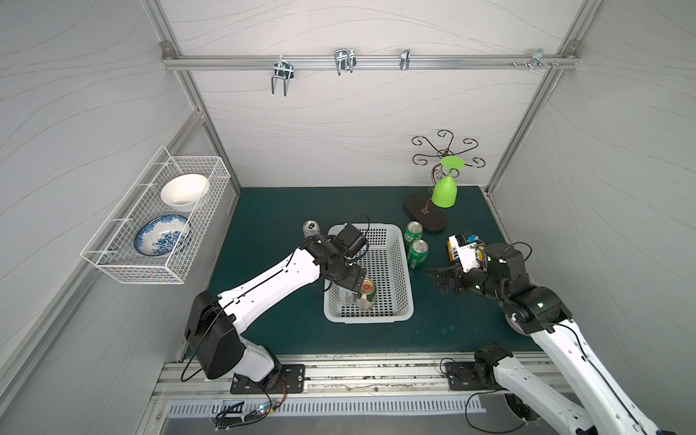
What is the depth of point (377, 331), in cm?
84.0
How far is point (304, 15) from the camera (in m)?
0.75
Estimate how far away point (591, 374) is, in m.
0.42
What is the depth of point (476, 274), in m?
0.61
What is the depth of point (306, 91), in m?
0.92
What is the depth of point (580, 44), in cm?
79.3
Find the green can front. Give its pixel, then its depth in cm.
(419, 249), 91.0 cm
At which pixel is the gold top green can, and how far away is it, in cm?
(368, 290), 80.7 cm
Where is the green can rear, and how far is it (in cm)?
(414, 230), 96.2 cm
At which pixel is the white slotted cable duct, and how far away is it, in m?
(229, 405), 0.731 m
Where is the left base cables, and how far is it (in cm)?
(233, 417), 71.1 cm
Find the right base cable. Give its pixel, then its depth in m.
(465, 409), 0.677 m
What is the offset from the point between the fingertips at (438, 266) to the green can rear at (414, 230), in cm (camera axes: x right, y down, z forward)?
-1.4, -8.3, 23.3
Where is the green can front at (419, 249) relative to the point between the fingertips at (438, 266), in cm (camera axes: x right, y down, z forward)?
-1.0, -2.3, 18.1
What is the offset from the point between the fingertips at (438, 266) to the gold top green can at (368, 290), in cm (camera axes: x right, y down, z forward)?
-19.0, 9.0, 7.9
